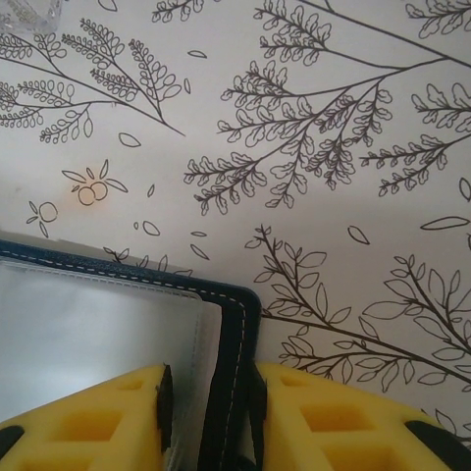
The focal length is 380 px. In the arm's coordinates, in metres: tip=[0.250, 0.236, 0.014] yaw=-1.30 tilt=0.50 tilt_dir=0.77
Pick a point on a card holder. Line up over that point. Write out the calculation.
Card holder: at (230, 324)
Going straight down, the gripper lands at: (211, 381)
Gap right in the picture ≈ 0.005 m
Gap up in the picture ≈ 0.014 m
Picture right, in the arm's axes = (cos(yaw), sin(yaw)) = (cos(-1.30), sin(-1.30)) = (0.267, -0.964)
Picture up, in the arm's axes = (-sin(yaw), cos(yaw)) = (0.964, 0.267)
Move = gap right · picture right + gap up · picture up = 0.005 · (0.267, -0.964) + 0.014 · (0.964, 0.267) = (0.015, -0.001) m
Target = tip + move = (0.250, 0.236) + (0.015, -0.001) = (0.265, 0.235) m
Distance to move = √(0.015² + (-0.001)²) = 0.015 m
Lined up to begin with (within 0.02 m)? 0.015 < 0.02, so yes
